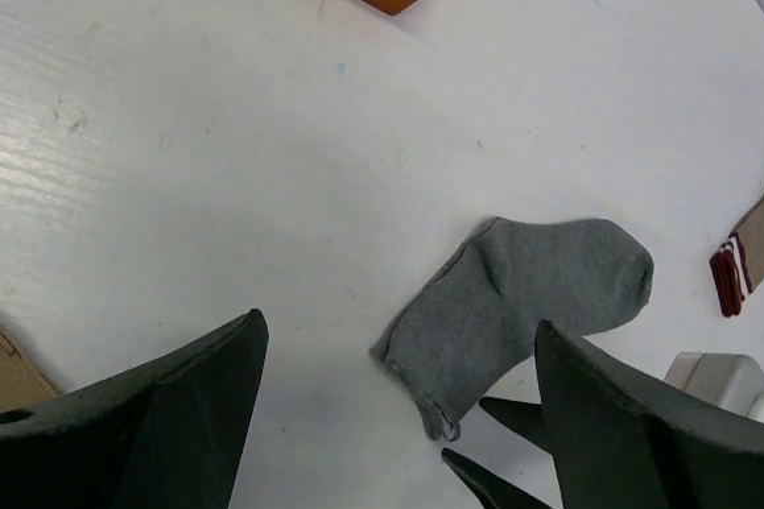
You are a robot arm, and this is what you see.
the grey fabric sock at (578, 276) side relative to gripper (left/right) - Right.
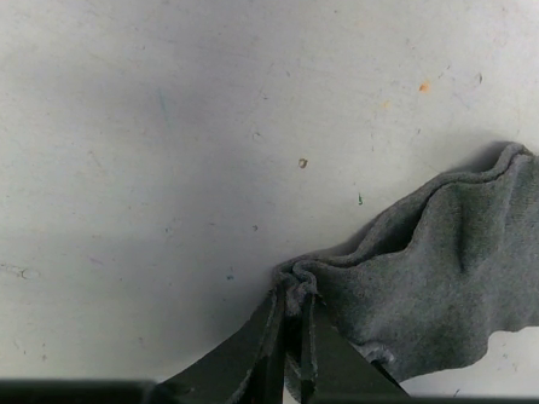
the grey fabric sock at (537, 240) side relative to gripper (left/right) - Right.
